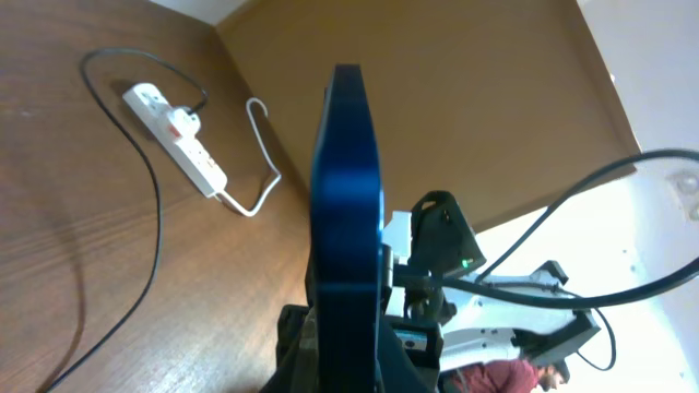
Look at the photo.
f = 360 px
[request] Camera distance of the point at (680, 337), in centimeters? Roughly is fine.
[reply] The point at (680, 337) sits about 224 cm away.
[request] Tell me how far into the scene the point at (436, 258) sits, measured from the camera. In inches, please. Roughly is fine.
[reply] Roughly 11 in from the viewpoint.
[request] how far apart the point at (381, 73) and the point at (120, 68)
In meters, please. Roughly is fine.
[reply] 0.57 m or so.
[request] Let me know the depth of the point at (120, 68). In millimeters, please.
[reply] It's 561 mm away.
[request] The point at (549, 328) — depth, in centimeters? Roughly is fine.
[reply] 41 cm or so.
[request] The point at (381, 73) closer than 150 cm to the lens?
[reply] Yes
